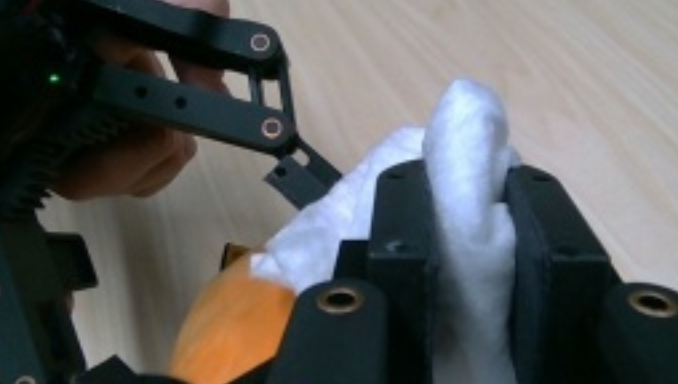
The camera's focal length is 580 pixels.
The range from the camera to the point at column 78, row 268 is 17.9cm.
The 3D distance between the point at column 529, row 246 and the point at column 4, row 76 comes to 12.9cm.
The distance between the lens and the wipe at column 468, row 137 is 9.4cm.
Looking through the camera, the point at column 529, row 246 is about 7.9cm away.
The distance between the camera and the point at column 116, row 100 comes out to 14.6cm.
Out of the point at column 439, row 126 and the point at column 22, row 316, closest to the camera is the point at column 439, row 126.
